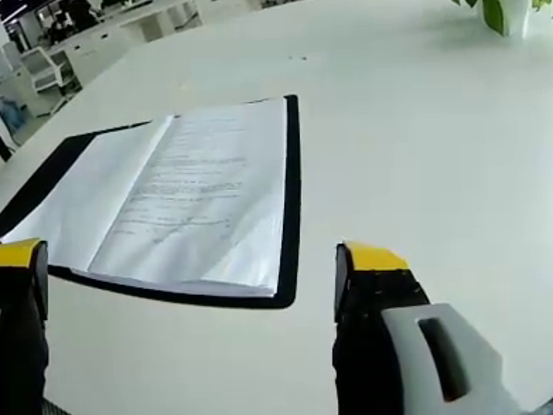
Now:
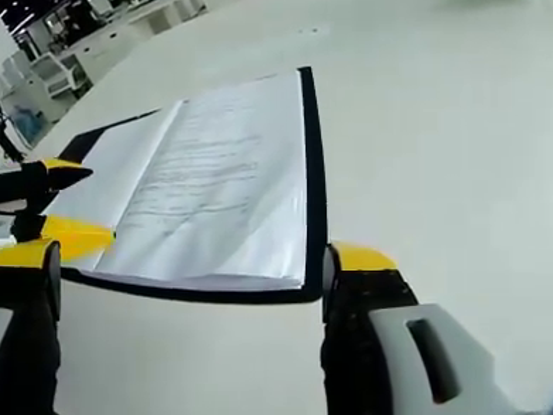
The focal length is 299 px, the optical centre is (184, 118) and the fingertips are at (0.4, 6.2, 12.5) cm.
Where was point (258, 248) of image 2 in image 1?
[239, 259]
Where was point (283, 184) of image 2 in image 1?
[263, 204]
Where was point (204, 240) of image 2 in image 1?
[191, 249]
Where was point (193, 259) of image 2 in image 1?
[180, 266]
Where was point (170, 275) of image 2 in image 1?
[158, 279]
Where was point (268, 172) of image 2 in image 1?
[250, 192]
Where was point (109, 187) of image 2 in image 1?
[100, 193]
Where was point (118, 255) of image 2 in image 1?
[109, 258]
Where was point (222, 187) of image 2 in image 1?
[209, 203]
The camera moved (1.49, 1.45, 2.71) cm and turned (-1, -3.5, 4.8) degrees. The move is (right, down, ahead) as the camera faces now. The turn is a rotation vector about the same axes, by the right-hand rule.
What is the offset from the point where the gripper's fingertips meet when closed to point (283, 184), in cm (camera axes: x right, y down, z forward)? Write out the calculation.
In image 1: (263, 204)
Lens distortion: small
Corrected for the turn = (263, 204) rotated by (1, 3.5, -4.8) degrees = (289, 192)
Disparity in y = 192 − 184 = 8 px, too small to triangulate
Estimated depth ≈ 22.8 cm
Right of the camera ≈ 8.0 cm
Down from the camera ≈ 5.3 cm
Offset = (right, down, depth) − fingertips = (8.0, 5.3, 22.8) − (0.4, 6.2, 12.5) = (7.6, -0.9, 10.3) cm
Would closing now pinch that exact spot? no
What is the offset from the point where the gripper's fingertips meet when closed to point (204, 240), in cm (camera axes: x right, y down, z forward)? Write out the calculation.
In image 1: (191, 249)
Lens distortion: small
Corrected for the turn = (191, 249) rotated by (1, 3.5, -4.8) degrees = (220, 242)
Disparity in x = 220 − 204 = 16 px
Pixels from centre = 220 − 184 = 36 px
Depth = (focal length × move right − pixels from centre × move ahead) / disparity = (299 × 1.49 − 36 × 2.71) / 16 = (445.51 − 97.56) / 16 = 347.95 / 16 = 21.7 cm
Right of the camera ≈ 1.5 cm
Down from the camera ≈ 9.4 cm
Offset = (right, down, depth) − fingertips = (1.5, 9.4, 21.7) − (0.4, 6.2, 12.5) = (1.1, 3.2, 9.2) cm
Would closing now pinch that exact spot? no
